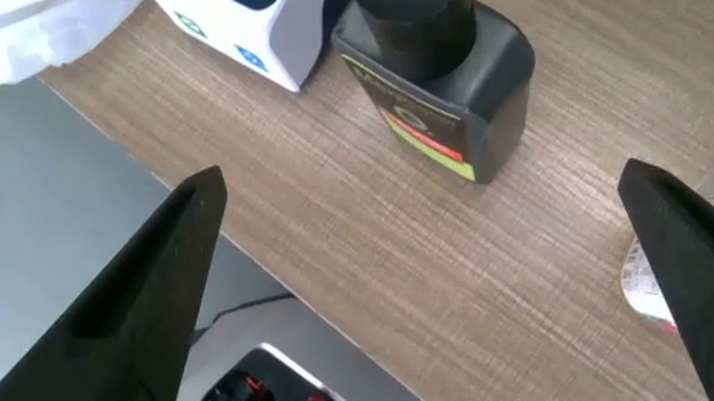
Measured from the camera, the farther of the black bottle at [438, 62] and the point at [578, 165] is the point at [578, 165].
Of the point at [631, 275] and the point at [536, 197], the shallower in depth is the point at [631, 275].
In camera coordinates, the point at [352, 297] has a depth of 10.3 inches.
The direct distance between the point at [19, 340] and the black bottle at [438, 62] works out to 55.0 inches.
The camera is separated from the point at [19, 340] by 47.9 inches.
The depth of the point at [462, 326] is 9.6 inches.
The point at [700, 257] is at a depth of 3.5 inches.
